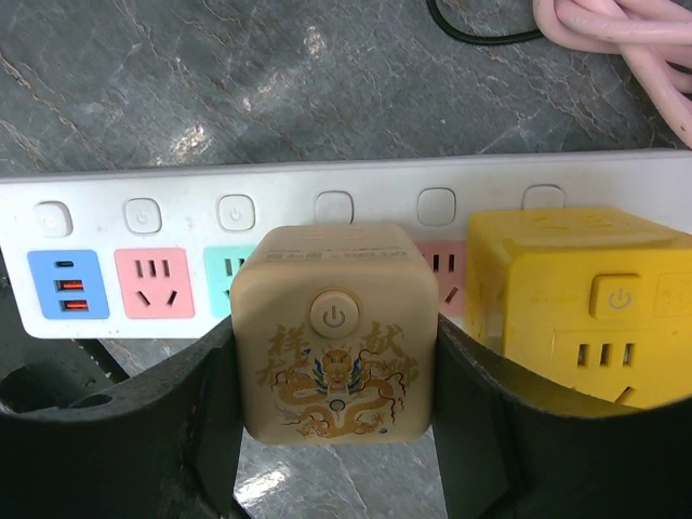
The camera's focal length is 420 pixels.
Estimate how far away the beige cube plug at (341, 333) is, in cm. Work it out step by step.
True span: about 5.4 cm
Opposite edges: (236, 337), (436, 331)
Span in pixels = sqrt((436 - 236)^2 + (337 - 331)^2) = 200 px
Distance = focal length * true span / span in pixels = 420 * 5.4 / 200 = 11.3 cm
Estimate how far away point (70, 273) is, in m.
0.192
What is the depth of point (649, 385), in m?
0.122
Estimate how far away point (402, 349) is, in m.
0.115
